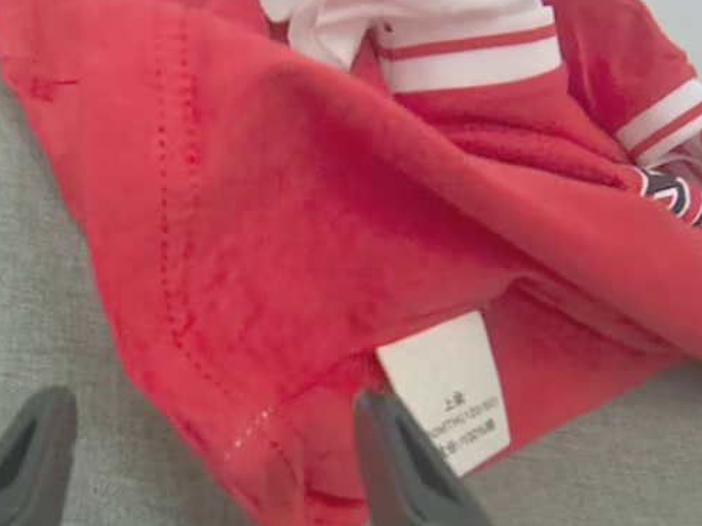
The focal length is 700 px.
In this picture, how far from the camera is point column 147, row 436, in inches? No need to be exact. 5 in.
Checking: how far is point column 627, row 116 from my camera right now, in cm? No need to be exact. 26 cm.
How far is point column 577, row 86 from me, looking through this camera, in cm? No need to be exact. 26 cm.
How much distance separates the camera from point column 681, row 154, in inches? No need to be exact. 11 in.
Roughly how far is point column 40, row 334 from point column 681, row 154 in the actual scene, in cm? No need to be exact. 22 cm.
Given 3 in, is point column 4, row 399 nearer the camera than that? No.
